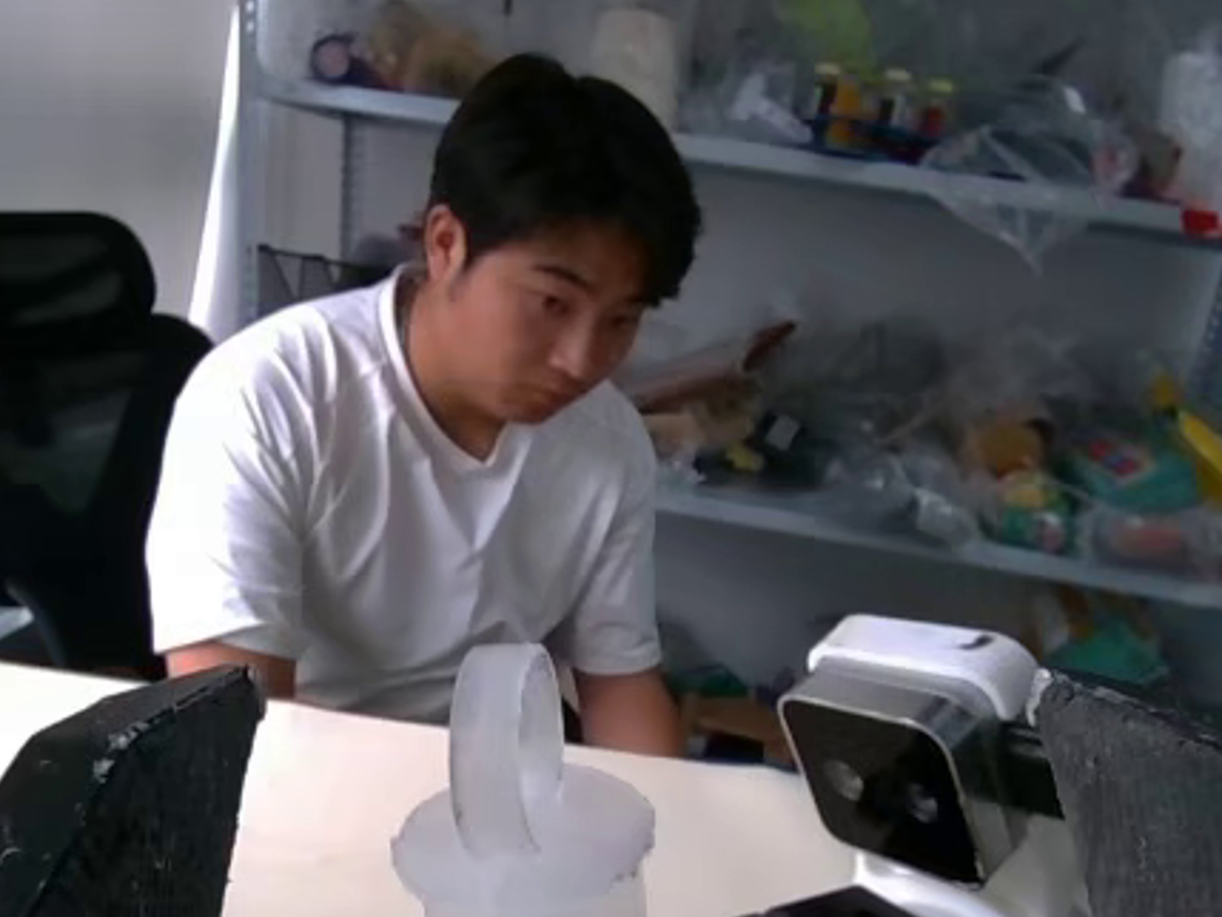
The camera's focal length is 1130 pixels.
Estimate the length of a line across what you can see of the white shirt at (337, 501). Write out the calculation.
True size ≈ 44.7 cm
Endpoints: (156, 507), (651, 492)
Size in the image = √((651 - 156)² + (507 - 492)²) = 495 px
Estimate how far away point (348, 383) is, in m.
0.897
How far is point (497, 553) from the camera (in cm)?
100.1
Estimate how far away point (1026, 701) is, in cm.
21.0
